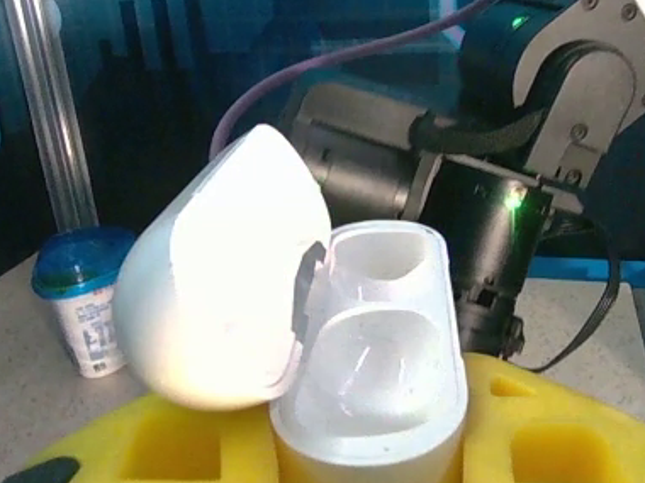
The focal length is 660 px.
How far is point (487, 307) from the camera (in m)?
0.276
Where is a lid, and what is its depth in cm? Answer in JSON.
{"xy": [221, 280], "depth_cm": 6.6}
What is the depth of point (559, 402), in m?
0.073
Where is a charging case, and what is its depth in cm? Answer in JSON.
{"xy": [374, 399], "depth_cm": 6.6}
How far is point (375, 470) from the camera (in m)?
0.060
